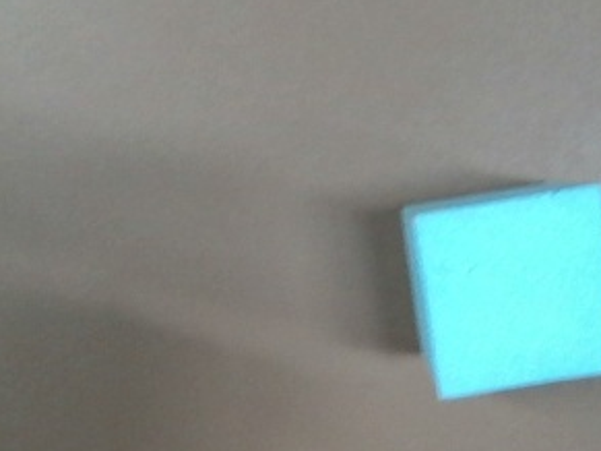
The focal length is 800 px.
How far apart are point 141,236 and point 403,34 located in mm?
126

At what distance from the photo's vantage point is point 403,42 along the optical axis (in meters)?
0.302

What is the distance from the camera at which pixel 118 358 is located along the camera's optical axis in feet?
1.042

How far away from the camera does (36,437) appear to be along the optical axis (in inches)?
12.67

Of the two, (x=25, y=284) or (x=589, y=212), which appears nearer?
(x=589, y=212)

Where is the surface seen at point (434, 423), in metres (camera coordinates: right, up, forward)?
(0.053, -0.078, 0.309)

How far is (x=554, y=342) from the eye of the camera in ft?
0.803

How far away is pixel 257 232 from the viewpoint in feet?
1.018

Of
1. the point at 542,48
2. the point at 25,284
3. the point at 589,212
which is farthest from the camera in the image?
the point at 25,284

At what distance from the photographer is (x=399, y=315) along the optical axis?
308mm

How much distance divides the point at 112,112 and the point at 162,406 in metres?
0.116

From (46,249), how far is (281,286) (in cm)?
9.4

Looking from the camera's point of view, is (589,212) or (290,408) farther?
(290,408)

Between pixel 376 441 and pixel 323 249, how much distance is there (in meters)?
0.079

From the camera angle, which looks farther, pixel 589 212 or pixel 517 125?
pixel 517 125

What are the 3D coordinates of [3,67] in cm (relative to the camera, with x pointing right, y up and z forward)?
(-11.4, 6.0, 31.5)

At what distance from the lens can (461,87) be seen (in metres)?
0.301

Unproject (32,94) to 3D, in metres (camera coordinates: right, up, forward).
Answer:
(-0.103, 0.050, 0.314)

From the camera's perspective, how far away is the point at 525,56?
299mm

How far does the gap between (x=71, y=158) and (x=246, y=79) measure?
0.075 meters

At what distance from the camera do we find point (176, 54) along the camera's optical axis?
309mm

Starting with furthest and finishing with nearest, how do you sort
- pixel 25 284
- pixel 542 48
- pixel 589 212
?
pixel 25 284
pixel 542 48
pixel 589 212

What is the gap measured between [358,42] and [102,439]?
18.5 centimetres
